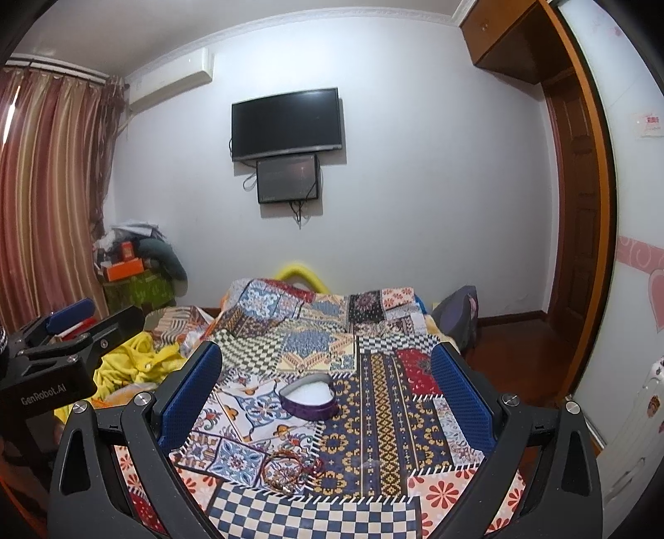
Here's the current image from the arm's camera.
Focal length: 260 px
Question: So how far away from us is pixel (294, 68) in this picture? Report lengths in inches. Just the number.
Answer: 53.4

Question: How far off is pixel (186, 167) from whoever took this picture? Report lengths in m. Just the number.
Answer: 1.602

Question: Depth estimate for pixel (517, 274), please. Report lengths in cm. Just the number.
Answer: 156.5

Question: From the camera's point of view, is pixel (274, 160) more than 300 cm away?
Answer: No.

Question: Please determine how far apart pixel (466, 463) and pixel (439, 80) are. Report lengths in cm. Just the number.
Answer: 201.9

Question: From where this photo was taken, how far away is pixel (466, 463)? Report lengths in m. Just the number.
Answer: 0.230

